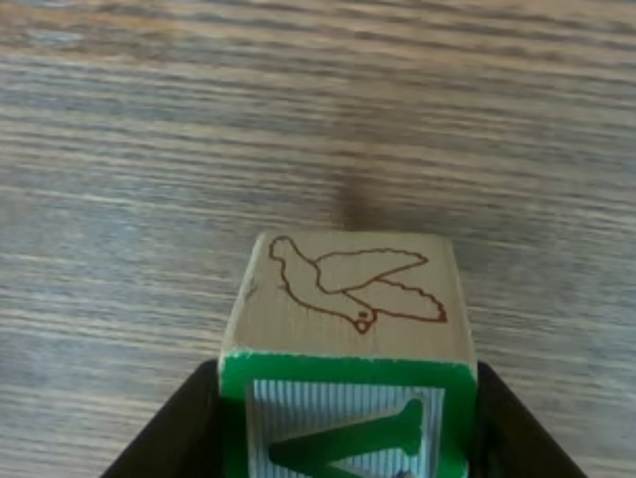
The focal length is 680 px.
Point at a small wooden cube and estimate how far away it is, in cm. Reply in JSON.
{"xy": [347, 353], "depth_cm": 7.9}
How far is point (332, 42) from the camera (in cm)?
11.1
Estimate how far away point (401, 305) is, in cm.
8.9
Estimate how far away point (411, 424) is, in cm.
8.0
